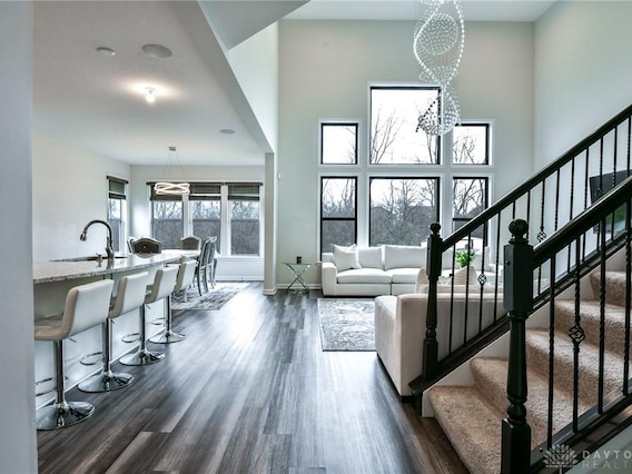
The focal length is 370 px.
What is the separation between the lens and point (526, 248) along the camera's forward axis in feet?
4.40

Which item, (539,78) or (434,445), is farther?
(539,78)

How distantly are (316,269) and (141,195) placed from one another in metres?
4.75

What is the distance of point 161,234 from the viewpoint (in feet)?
29.8

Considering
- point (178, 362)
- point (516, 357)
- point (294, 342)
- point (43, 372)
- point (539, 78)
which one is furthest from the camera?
point (539, 78)

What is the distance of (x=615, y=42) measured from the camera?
19.0 feet

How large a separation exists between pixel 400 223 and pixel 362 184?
1190 millimetres

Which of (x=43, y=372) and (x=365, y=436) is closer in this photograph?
(x=365, y=436)

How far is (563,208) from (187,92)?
21.9ft

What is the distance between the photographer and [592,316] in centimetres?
210

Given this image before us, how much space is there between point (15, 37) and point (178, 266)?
2869 millimetres

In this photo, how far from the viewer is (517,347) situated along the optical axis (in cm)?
140

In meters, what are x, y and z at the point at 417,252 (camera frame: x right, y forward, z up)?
(2.03, 7.43, -0.30)

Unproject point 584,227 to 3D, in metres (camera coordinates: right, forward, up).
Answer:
(0.99, 1.38, 0.03)

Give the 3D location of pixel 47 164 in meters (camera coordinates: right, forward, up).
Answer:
(-4.55, 6.21, 1.23)

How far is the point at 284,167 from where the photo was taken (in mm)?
7930

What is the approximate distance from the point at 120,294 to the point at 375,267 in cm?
542

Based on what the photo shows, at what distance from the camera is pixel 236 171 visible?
29.3 feet

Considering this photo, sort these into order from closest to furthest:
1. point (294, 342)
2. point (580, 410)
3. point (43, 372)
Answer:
1. point (580, 410)
2. point (43, 372)
3. point (294, 342)

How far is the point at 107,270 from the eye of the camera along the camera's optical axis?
8.93ft

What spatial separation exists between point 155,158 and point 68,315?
22.7 feet

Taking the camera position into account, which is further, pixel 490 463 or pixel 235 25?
pixel 235 25

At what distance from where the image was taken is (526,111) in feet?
26.6
